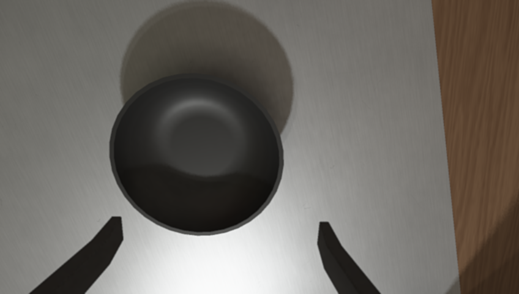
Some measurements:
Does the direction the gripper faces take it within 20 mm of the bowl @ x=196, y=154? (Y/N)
N.
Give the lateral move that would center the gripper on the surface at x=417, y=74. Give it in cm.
12.8 right
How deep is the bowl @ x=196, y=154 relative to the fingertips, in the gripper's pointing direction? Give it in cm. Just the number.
12.2
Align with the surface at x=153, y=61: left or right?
left
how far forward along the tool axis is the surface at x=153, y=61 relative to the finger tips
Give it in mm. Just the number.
128
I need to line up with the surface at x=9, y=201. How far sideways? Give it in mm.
178 left
